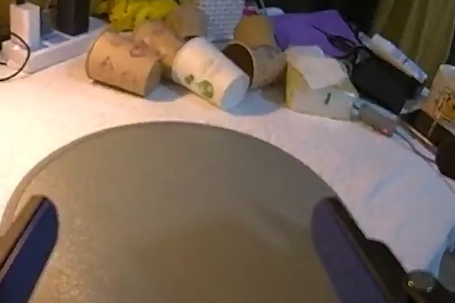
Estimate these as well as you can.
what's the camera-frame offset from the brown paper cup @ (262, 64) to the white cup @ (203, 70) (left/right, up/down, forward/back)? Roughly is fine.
Left: 0.08 meters, down: 0.01 meters and back: 0.02 meters.
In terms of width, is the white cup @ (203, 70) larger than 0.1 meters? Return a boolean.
False
